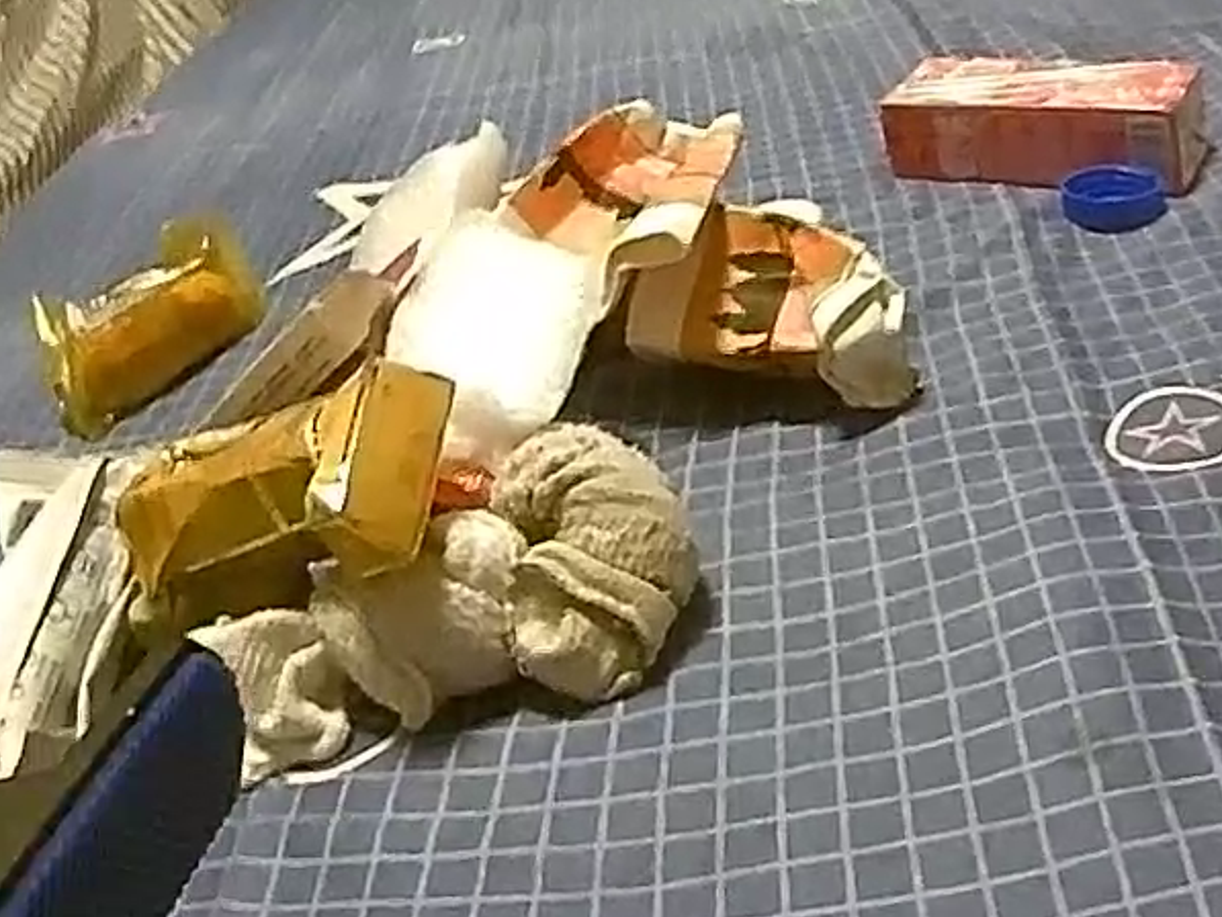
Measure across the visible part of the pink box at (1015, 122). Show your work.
Physical size ~ 13.5 cm
Opposite edges: (878, 119), (1201, 127)
Size in pixels = sqrt((1201 - 878)**2 + (127 - 119)**2) = 323 px
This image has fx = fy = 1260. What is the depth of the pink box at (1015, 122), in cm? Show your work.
Depth = focal length * physical size / size in pixels = 1260 * 13.5 / 323 = 52.7 cm
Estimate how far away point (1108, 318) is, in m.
0.403
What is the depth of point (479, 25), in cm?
85.7
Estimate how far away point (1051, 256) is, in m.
0.444
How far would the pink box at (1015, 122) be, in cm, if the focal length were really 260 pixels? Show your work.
Depth = focal length * physical size / size in pixels = 260 * 13.5 / 323 = 10.9 cm
